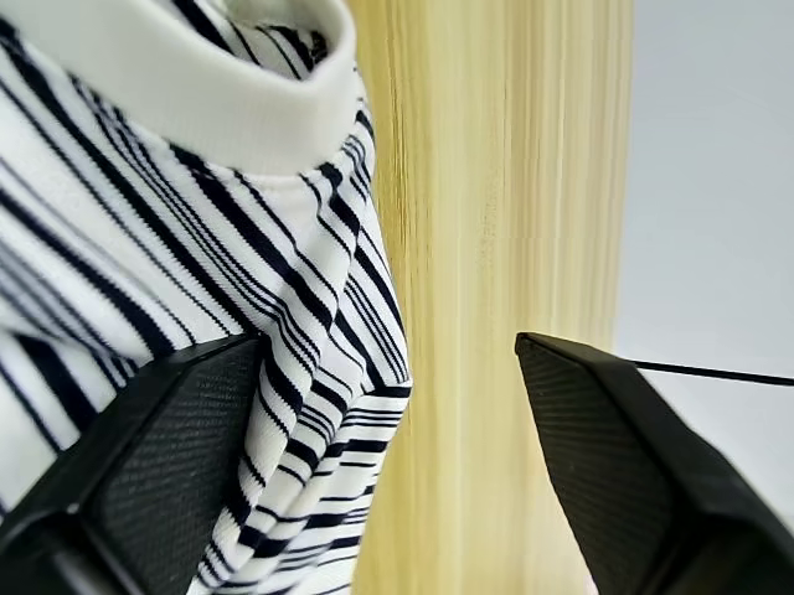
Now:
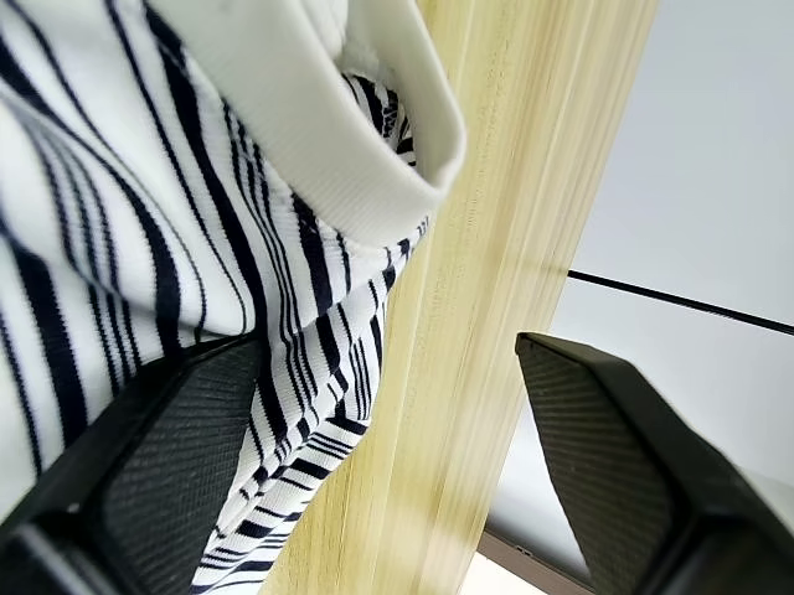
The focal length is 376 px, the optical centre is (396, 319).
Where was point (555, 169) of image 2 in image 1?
[572, 292]
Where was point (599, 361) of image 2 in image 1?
on the gripper
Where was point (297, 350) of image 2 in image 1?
moved
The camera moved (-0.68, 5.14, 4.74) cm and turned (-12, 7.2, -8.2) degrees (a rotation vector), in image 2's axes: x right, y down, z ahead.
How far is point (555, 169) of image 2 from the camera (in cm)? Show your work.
Match in image 1: (572, 292)
Lens distortion: small
Corrected for the turn = (572, 292) rotated by (12, -7.2, 8.2) degrees = (529, 236)
Disparity in y = 236 - 169 = 67 px
Pixels from centre = 236 - 319 = -83 px
Depth = (focal length * move down - pixels from centre * move ahead) / disparity = (376 * 5.14 - (-83) * 4.74) / 67 = (1932.64 - (-393.42)) / 67 = 2326.06 / 67 = 34.7 cm
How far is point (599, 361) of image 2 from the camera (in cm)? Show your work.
Match in image 1: it moves with the camera, so can't triangulate
Depth: about 7.0 cm
